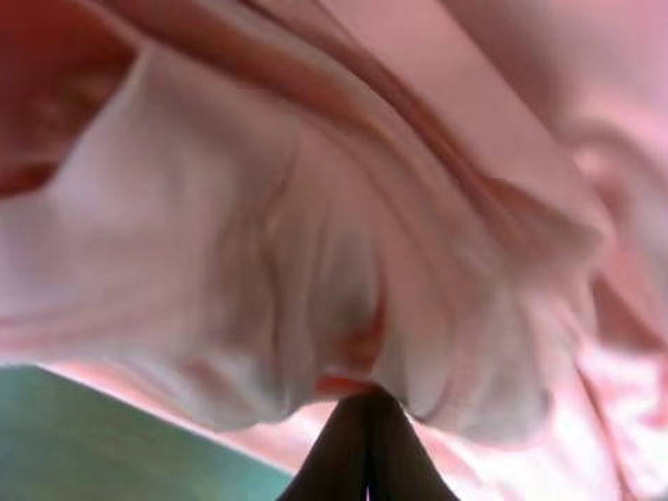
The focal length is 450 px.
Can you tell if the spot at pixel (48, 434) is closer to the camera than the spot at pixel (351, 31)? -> nope
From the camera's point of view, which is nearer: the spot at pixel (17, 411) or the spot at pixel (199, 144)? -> spot at pixel (199, 144)
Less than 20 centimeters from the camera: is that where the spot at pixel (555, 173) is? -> yep
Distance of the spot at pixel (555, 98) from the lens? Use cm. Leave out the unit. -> 9
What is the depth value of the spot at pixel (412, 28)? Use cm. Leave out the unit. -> 9
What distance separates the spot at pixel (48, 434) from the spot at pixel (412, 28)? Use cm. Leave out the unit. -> 23
